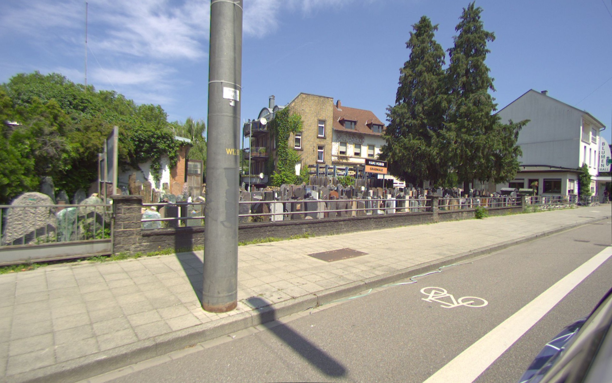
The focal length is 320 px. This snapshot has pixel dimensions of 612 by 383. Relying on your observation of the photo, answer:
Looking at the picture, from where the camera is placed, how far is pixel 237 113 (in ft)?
11.8

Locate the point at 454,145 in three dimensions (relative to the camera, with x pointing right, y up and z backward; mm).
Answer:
(11095, 2948, -23081)

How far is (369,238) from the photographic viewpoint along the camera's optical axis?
8.22 meters

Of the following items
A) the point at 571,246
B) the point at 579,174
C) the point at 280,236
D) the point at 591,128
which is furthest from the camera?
the point at 591,128

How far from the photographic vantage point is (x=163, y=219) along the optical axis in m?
5.84

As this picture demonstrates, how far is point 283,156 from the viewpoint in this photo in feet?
123

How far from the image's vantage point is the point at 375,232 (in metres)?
9.17

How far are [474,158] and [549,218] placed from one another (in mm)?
9701

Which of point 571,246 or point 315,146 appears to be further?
point 315,146

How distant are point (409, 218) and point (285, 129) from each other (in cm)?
2797

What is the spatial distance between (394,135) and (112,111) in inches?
874

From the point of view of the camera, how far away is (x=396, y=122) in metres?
28.9

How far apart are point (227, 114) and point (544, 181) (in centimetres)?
4135

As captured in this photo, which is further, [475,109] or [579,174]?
[579,174]

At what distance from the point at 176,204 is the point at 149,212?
8.27 metres

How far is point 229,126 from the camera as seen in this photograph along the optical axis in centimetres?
353

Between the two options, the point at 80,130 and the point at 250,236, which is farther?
the point at 80,130

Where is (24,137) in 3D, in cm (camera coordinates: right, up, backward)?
(-537, 94, -612)

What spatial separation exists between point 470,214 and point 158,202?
43.3ft

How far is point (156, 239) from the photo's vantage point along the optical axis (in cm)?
570

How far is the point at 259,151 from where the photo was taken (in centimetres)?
4074

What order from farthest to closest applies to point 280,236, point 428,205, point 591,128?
point 591,128, point 428,205, point 280,236

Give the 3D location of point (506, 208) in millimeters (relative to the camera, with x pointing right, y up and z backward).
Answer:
(10964, -1090, -17007)
